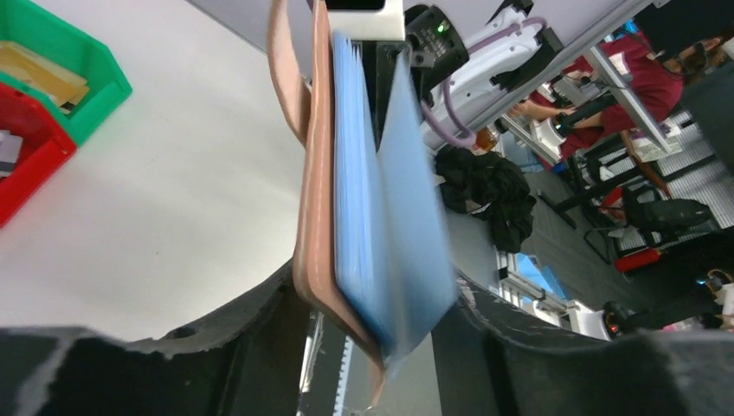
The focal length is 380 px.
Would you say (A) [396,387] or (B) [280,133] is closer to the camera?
(A) [396,387]

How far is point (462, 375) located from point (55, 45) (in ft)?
2.028

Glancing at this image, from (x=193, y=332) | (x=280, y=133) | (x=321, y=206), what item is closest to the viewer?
(x=193, y=332)

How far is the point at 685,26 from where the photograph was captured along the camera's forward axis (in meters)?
0.784

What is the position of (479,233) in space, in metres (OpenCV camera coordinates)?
(0.269, 0.061, 0.942)

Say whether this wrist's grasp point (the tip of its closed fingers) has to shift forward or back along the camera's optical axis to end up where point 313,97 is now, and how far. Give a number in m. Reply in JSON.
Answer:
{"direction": "back", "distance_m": 0.021}

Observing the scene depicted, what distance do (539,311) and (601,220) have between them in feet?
12.682

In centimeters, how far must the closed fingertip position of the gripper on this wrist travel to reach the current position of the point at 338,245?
4.6

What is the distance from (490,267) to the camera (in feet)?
2.961

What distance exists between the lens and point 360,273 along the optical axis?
10.3 cm

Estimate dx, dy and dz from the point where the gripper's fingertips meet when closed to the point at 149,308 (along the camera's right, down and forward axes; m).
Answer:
(-0.260, 0.097, 0.285)

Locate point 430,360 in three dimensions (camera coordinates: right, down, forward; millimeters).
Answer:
(101, 265, 656)

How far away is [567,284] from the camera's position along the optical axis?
9.937 feet

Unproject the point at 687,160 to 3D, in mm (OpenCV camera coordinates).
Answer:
(3247, -499, 3823)

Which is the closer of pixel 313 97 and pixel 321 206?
pixel 321 206

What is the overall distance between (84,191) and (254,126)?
28.3 cm

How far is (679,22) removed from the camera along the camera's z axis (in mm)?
788

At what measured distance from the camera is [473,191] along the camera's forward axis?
91.5cm

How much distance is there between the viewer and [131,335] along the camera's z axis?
412mm

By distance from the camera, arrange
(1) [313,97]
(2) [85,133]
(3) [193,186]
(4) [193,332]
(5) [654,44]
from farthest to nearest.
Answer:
1. (5) [654,44]
2. (3) [193,186]
3. (2) [85,133]
4. (1) [313,97]
5. (4) [193,332]

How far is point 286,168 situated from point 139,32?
31.7 centimetres

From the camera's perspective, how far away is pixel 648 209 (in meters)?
3.564

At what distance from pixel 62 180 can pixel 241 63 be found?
38.2 centimetres

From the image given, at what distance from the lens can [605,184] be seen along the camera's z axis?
12.263ft

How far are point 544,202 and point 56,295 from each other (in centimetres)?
376.8

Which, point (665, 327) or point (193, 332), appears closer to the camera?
point (193, 332)

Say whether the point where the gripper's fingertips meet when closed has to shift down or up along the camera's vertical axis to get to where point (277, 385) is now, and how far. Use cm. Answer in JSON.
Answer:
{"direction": "down", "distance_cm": 2.3}
